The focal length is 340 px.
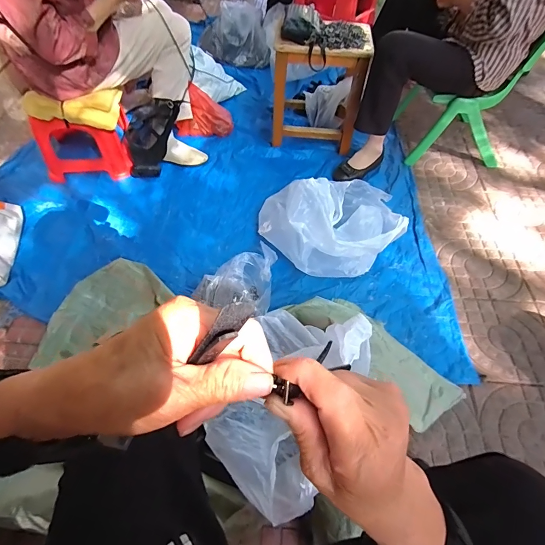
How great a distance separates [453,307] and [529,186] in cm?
69.8

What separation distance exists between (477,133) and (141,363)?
1457 mm

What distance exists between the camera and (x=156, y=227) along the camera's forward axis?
114.2 centimetres

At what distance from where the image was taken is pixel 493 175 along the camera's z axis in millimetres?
1295

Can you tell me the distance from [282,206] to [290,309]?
38.3cm

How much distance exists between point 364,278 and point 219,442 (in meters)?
0.63

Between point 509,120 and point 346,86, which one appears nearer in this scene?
point 346,86

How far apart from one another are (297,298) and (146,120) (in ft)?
2.73

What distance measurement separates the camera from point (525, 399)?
32.00 inches

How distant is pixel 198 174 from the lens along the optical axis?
1263 mm

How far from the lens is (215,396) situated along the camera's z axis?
0.18 m

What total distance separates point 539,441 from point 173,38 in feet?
4.98

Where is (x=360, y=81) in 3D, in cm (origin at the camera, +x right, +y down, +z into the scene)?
(29.5, -64.2, 112.6)

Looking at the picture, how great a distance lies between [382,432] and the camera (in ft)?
0.59

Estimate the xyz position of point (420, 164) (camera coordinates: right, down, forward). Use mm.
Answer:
(593, -431, 1344)

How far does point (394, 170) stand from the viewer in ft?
4.30

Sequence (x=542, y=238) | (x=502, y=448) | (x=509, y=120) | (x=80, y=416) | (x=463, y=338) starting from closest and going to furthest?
(x=80, y=416) < (x=502, y=448) < (x=463, y=338) < (x=542, y=238) < (x=509, y=120)

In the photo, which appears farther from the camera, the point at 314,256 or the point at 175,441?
the point at 314,256

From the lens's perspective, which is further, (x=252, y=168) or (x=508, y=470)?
(x=252, y=168)

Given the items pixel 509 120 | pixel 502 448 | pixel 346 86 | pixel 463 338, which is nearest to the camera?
pixel 502 448

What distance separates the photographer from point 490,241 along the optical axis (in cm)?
111.6

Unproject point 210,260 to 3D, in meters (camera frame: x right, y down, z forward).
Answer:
(-0.196, -0.037, 1.061)

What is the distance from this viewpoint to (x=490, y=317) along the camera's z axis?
3.079 feet
